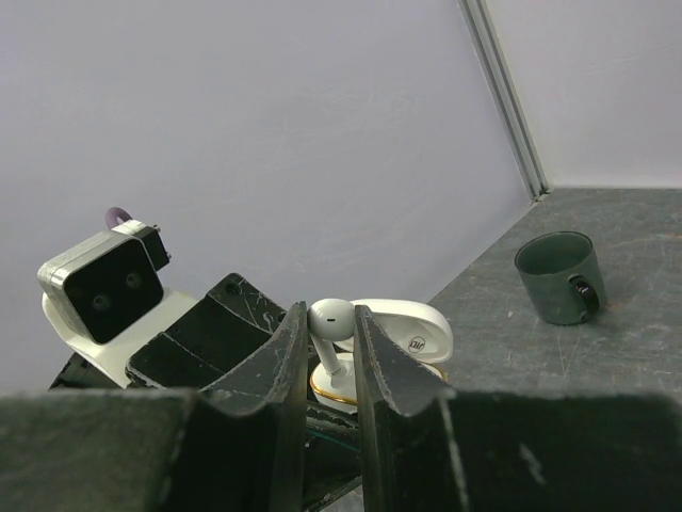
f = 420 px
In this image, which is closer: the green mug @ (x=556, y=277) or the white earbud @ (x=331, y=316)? white earbud
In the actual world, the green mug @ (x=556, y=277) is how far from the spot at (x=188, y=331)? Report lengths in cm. 42.6
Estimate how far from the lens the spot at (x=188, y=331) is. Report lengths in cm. 20.0
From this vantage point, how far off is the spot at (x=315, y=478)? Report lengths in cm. 16.1
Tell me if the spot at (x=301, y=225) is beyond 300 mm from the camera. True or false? true
